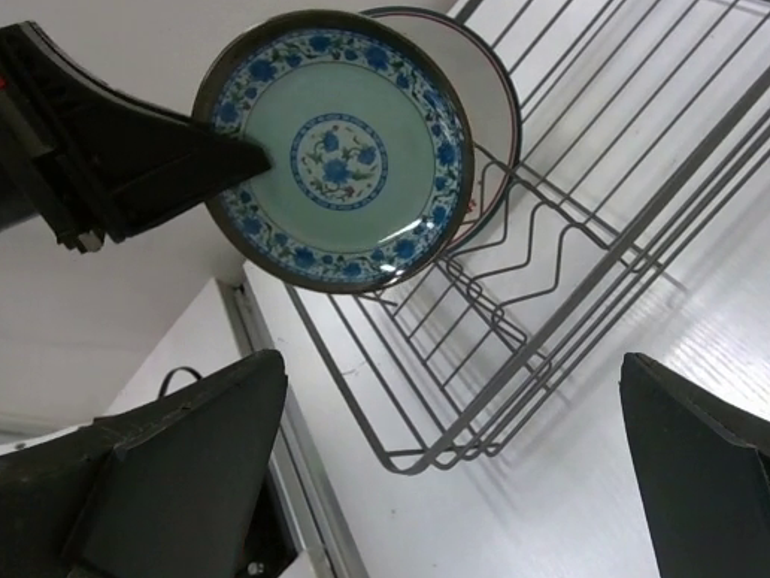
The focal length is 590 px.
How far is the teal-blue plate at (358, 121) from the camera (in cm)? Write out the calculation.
True span ≈ 15.0 cm
Opposite edges: (315, 11), (357, 291)
Span in pixels = √((357 − 315)² + (291 − 11)²) = 283 px
Depth = focal length × true span / span in pixels = 590 × 15.0 / 283 = 31.3 cm
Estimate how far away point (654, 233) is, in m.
0.41
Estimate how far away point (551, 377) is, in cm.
42.3
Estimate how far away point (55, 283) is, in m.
0.65
